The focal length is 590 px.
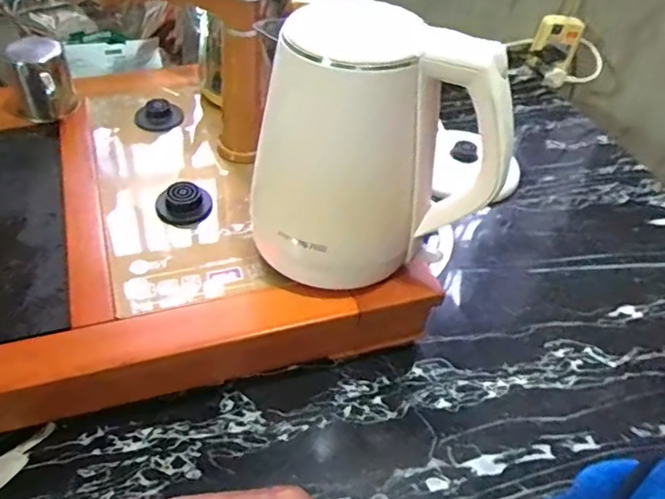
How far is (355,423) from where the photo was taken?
0.521 m

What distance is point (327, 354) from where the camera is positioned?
54.6cm

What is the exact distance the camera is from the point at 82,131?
27.53 inches

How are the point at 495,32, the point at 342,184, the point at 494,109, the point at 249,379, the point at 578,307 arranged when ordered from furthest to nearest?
1. the point at 495,32
2. the point at 578,307
3. the point at 249,379
4. the point at 342,184
5. the point at 494,109

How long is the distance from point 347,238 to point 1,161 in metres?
0.413

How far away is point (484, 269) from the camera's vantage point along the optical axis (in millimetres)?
668

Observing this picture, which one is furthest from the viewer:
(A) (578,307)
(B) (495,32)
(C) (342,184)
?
(B) (495,32)

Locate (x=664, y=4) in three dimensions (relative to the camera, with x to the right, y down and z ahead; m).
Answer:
(0.622, -0.462, 1.190)

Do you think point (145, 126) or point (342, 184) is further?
point (145, 126)

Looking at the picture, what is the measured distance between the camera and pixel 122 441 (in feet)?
1.604

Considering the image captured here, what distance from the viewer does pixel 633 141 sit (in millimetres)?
1451

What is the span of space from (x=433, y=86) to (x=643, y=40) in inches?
40.11

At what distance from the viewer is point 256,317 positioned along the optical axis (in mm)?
491

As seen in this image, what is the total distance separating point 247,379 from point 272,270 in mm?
104

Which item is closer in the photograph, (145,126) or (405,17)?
(405,17)

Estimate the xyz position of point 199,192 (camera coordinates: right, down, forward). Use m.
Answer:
(-0.134, -0.058, 0.579)

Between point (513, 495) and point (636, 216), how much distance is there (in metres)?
0.431

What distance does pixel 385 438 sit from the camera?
0.514 m

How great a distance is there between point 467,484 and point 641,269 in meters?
0.352

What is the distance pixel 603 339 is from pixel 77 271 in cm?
51.5

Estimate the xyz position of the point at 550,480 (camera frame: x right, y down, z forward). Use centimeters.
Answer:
(17.8, 19.0, 50.2)

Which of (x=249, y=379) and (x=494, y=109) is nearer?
(x=494, y=109)

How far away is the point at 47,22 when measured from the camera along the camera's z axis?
0.813m
